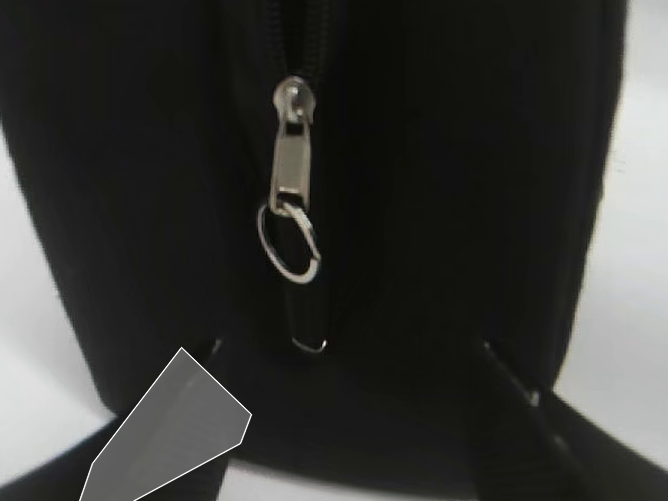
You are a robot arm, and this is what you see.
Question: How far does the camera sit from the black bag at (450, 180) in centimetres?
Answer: 12.8

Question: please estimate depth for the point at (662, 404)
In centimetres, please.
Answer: 19.3

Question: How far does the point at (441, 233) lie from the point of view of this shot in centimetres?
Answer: 13.5

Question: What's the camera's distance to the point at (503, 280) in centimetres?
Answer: 13.9

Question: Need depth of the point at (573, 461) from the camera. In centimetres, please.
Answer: 7.5

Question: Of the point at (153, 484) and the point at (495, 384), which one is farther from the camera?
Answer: point at (495, 384)

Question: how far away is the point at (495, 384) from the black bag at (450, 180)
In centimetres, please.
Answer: 5.0

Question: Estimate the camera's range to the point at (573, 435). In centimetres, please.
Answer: 8.1

